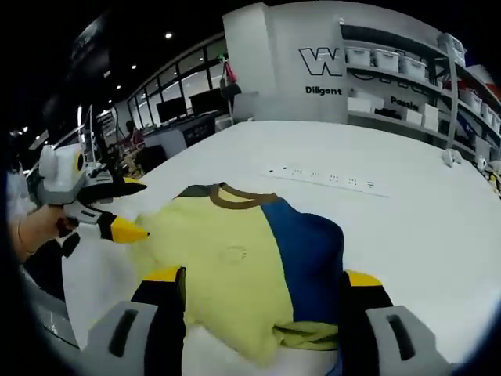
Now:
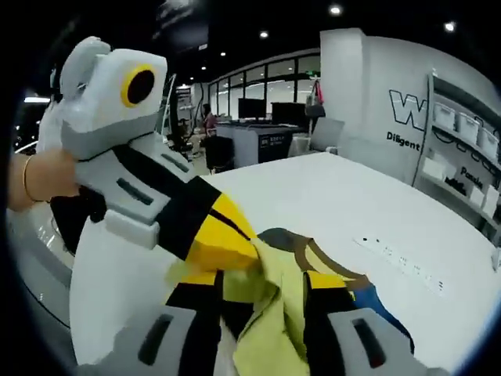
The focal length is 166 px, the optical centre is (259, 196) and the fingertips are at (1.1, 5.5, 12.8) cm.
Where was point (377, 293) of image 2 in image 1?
[288, 202]
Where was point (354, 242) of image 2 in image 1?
[261, 175]
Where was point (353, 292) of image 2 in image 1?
[260, 206]
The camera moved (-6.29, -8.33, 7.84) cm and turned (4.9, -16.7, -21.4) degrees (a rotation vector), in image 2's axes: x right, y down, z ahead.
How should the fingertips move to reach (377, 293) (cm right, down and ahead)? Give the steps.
Match in image 1: (288, 202)
Lens distortion: too large to triangulate
Estimated depth ≈ 17.4 cm
Right of the camera ≈ 18.4 cm
Down from the camera ≈ 15.1 cm
Offset = (right, down, depth) − fingertips = (18.4, 15.1, 17.4) − (1.1, 5.5, 12.8) = (17.3, 9.6, 4.6) cm
Between the fingers? no
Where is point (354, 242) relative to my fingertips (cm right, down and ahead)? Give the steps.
Match in image 1: (261, 175)
Lens distortion: too large to triangulate
Estimated depth ≈ 28.1 cm
Right of the camera ≈ 18.9 cm
Down from the camera ≈ 9.2 cm
Offset = (right, down, depth) − fingertips = (18.9, 9.2, 28.1) − (1.1, 5.5, 12.8) = (17.8, 3.7, 15.3) cm
Between the fingers? no
